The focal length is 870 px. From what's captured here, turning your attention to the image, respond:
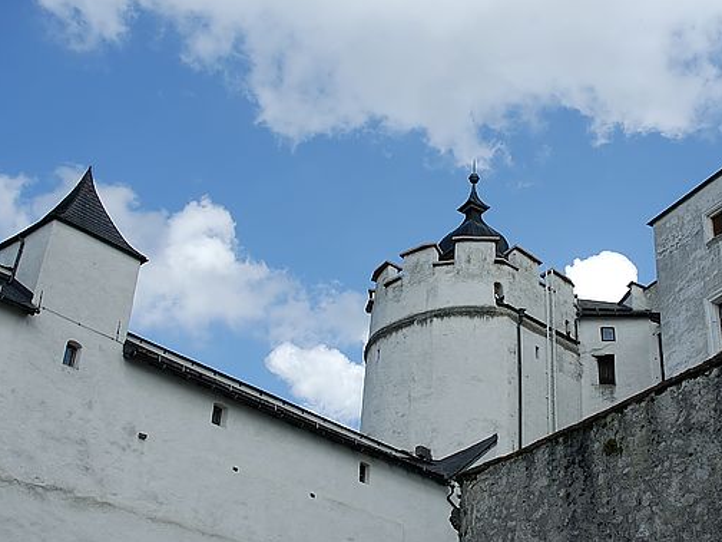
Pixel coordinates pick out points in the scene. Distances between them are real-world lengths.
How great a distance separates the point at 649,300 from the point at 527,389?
7.90 meters

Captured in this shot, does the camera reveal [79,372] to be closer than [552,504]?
No

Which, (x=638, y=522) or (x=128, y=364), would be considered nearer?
(x=638, y=522)

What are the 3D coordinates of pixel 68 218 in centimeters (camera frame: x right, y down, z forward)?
(-606, -106, 1927)

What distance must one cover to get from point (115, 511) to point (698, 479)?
43.5 ft

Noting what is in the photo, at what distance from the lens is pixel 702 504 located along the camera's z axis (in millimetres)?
6240

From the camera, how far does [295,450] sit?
2033 centimetres

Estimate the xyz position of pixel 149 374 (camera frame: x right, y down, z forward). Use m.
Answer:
(-4.35, 2.19, 18.76)

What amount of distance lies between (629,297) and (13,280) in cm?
2279

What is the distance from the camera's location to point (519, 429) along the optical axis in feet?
85.9

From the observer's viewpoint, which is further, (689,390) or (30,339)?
(30,339)

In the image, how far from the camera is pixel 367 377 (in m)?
29.4

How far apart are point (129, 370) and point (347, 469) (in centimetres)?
574

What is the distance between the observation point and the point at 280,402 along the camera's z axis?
69.4 ft

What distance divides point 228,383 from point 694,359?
36.6 ft

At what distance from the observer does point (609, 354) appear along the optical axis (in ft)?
96.4

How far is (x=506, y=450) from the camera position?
25284mm

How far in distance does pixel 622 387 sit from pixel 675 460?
2275 centimetres

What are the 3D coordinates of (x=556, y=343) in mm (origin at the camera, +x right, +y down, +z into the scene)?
(6632, 2448, 29068)

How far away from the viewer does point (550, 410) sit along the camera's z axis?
89.8ft

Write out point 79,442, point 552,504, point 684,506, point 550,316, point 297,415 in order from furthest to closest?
point 550,316
point 297,415
point 79,442
point 552,504
point 684,506

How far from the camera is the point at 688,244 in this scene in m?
22.5

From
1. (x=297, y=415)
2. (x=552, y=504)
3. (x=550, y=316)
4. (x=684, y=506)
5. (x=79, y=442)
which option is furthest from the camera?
(x=550, y=316)
